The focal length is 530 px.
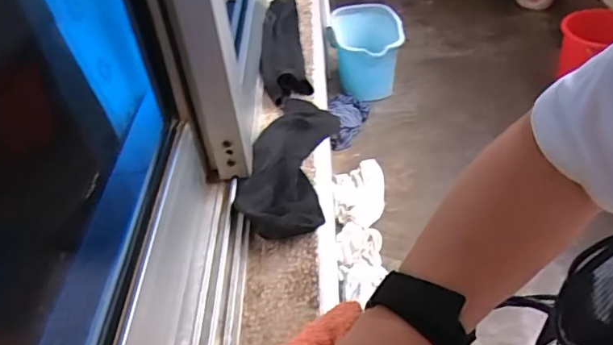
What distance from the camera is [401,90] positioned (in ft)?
7.610

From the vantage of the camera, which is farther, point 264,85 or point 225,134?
point 264,85

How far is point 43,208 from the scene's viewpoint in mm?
2153

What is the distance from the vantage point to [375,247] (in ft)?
5.387

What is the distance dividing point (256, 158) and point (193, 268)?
14.7cm

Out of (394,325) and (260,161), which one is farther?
(260,161)

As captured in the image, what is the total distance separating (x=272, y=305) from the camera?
44.6 centimetres

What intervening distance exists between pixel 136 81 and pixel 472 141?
1663mm

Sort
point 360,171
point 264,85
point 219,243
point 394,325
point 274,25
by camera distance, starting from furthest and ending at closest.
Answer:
point 360,171, point 274,25, point 264,85, point 219,243, point 394,325

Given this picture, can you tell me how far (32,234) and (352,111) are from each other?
143.9 centimetres

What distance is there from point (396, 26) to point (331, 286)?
3.982 feet

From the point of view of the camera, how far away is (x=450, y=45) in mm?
2655

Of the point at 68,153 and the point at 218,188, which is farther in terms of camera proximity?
the point at 68,153

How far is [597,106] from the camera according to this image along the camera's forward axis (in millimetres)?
290

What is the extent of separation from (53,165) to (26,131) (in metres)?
0.178

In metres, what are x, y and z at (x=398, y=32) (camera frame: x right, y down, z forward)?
(0.379, -0.584, 2.201)

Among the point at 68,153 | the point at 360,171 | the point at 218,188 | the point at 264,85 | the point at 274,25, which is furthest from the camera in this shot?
the point at 68,153

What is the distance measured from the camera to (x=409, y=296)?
0.316m

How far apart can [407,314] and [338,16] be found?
2.151 metres

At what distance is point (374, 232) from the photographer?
1.662 m

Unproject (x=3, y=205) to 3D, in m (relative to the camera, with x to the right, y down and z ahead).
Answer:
(-1.243, 0.133, 2.115)

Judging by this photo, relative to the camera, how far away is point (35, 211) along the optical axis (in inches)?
84.31

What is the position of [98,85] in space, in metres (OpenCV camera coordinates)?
(-0.253, -0.107, 0.631)
